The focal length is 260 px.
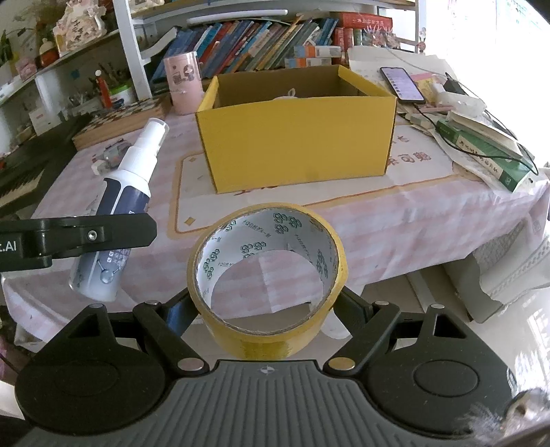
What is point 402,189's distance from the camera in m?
0.318

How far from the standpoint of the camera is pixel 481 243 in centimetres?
42.4

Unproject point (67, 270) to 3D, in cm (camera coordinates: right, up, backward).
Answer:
(-27.7, -5.7, -27.7)

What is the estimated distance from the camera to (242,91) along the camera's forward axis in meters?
0.432

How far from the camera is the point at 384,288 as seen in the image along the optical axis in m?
1.006

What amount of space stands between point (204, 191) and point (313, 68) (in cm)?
30.7

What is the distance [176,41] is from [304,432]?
91.4cm

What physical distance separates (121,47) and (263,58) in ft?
1.917

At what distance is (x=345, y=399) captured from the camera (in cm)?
4.3

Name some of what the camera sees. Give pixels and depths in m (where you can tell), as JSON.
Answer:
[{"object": "bottle", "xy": [127, 197], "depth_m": 0.131}, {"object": "green book", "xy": [485, 162]}, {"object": "phone", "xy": [402, 84], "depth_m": 0.511}, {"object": "cup", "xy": [184, 83], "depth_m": 0.545}, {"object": "tape", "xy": [268, 275], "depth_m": 0.330}, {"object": "box", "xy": [296, 138], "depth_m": 0.292}]

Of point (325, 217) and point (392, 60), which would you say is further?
point (392, 60)

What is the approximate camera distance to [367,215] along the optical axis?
29.8 cm

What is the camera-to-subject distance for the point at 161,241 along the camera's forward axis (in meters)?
0.294

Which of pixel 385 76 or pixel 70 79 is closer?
pixel 385 76

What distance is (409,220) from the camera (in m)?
0.314

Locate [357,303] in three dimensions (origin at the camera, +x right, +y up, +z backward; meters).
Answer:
(0.038, -0.031, -0.098)

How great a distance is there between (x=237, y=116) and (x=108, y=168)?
0.336m

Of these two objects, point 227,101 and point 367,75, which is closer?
point 227,101
